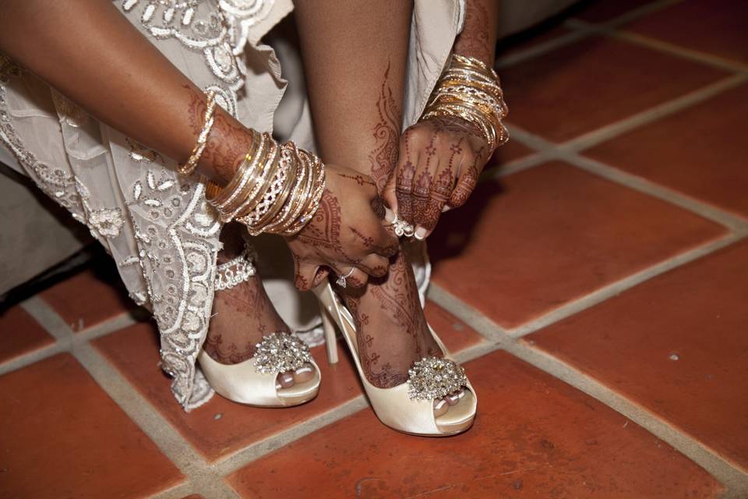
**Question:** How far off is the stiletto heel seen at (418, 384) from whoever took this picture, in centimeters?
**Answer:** 120.8

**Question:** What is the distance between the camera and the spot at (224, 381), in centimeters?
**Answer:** 126.9

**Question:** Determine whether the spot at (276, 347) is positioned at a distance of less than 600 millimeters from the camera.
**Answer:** No.

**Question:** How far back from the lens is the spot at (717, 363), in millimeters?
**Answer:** 1248

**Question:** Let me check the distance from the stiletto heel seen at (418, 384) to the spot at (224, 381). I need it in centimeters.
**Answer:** 20.7

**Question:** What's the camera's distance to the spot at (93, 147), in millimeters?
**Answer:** 1210

